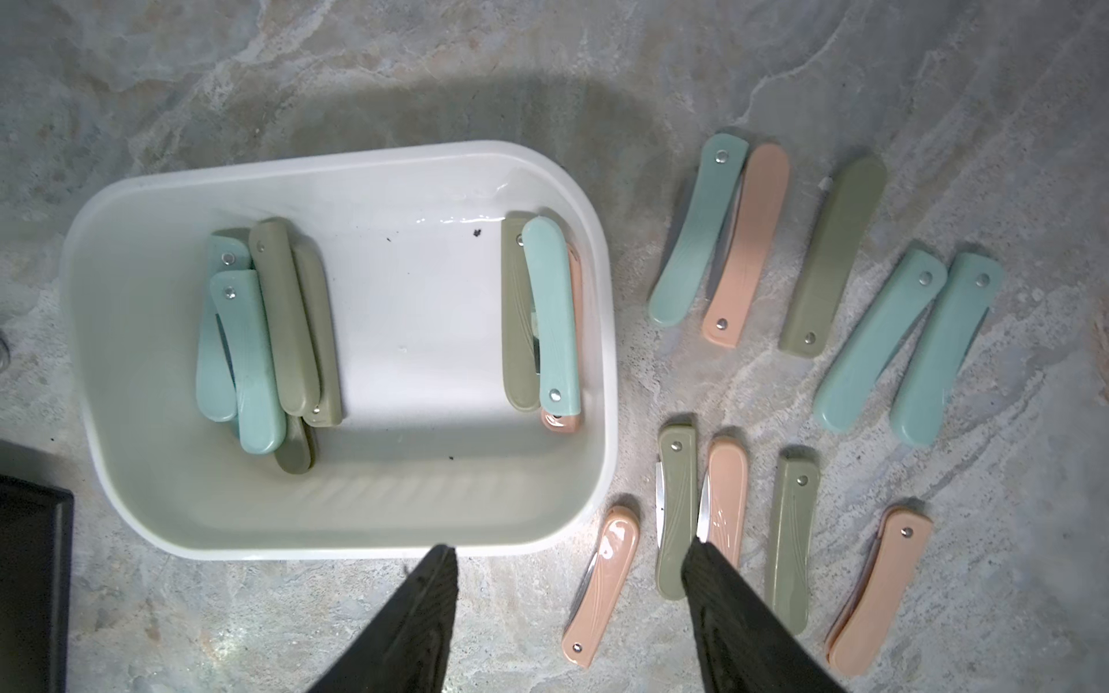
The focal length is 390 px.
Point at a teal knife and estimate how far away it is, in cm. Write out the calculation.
Pixel: (918, 278)
Endpoints: (856, 327), (895, 352)
Size in pixels = sqrt((895 - 856)^2 + (352 - 327)^2) = 46 px
Physical size: about 2.4 cm
Depth = focal length * physical size / size in pixels = 390 * 2.4 / 46 = 20.3 cm
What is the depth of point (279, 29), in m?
0.21
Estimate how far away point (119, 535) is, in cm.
25.6
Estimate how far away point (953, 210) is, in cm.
20.5
